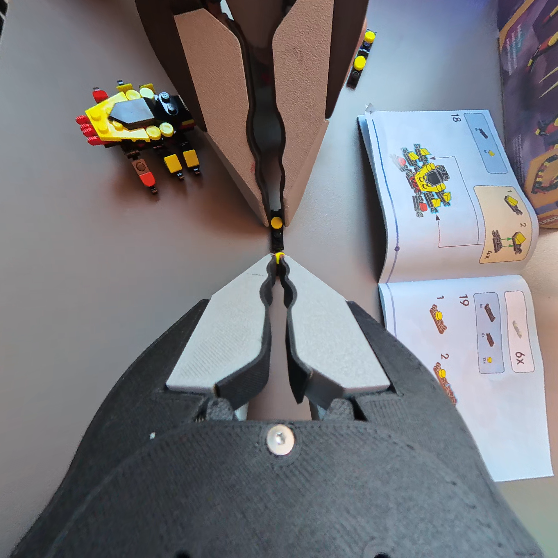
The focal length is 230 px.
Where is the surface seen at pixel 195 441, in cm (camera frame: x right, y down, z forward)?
(-1.8, 3.4, 4.9)

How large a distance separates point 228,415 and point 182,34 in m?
0.144

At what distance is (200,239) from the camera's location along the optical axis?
161mm

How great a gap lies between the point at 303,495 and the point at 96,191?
202 millimetres

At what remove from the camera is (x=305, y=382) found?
7.1cm

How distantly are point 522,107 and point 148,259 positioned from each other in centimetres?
28.1

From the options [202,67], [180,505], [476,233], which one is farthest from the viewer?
[476,233]

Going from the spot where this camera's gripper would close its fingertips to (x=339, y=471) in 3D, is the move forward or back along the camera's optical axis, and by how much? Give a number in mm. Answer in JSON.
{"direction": "back", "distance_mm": 108}

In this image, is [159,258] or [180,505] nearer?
[180,505]

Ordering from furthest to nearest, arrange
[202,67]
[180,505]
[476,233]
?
[476,233]
[202,67]
[180,505]

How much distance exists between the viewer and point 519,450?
155 mm

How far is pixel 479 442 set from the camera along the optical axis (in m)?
0.154

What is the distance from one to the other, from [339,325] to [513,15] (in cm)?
27.6

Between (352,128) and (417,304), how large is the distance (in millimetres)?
136

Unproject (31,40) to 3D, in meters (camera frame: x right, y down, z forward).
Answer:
(-0.180, -0.173, 0.170)

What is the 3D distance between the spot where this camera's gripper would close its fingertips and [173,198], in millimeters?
85

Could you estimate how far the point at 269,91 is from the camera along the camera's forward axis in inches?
6.88

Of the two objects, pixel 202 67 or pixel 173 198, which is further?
pixel 173 198

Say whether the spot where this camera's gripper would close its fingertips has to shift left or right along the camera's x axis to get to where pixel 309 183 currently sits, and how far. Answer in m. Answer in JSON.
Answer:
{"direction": "right", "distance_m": 0.022}

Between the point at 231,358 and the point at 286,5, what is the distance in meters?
0.149

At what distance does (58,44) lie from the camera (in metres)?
0.171

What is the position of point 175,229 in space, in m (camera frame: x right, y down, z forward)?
(-0.071, -0.034, 0.161)

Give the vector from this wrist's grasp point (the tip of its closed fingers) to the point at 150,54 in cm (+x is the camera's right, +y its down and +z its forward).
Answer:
(-9.4, -15.2, 2.0)

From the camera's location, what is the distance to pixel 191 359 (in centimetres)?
7.1

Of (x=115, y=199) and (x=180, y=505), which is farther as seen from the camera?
(x=115, y=199)

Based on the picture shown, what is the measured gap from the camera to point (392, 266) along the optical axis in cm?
15.4

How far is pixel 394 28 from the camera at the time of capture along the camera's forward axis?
0.604 feet
